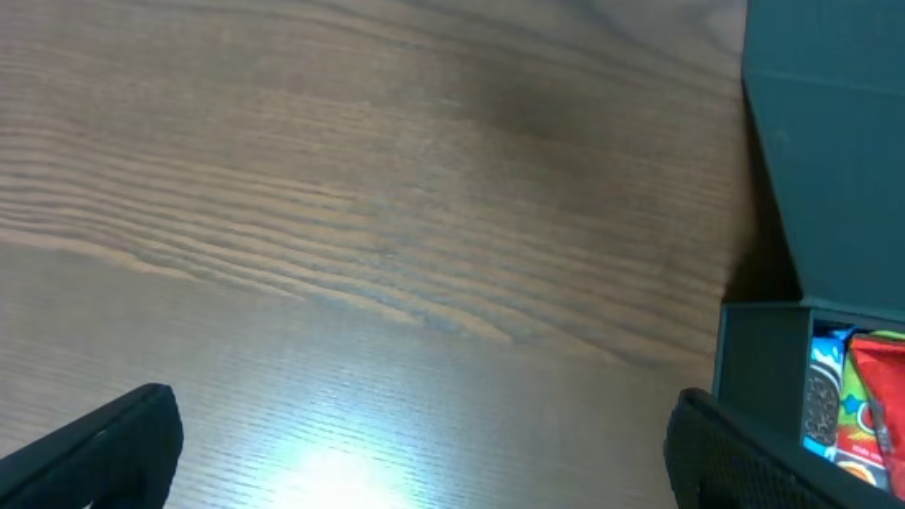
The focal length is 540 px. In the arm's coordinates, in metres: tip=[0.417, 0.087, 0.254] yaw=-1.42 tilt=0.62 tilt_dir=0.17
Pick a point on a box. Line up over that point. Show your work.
Box: pixel (833, 145)
Where the gripper would land: (423, 343)
Offset right in the picture: about 0.260 m
Offset up in the picture: about 0.127 m
Picture right, in the arm's axes = (cos(yaw), sin(yaw)) = (cos(-1.42), sin(-1.42)) = (0.150, -0.989)
Picture up, in the arm's axes = (-sin(yaw), cos(yaw)) = (0.989, 0.150)
Move = offset right * picture right + offset up * picture up = 0.260 * (0.150, -0.989) + 0.127 * (0.989, 0.150) = (0.165, -0.238) m
Target = tip + move = (0.417, 0.087) + (0.165, -0.238) = (0.582, -0.151) m
Length of the move = sqrt(0.165^2 + (-0.238)^2) = 0.290 m
Lined up before moving (within 0.02 m)? 0.290 >= 0.02, so no
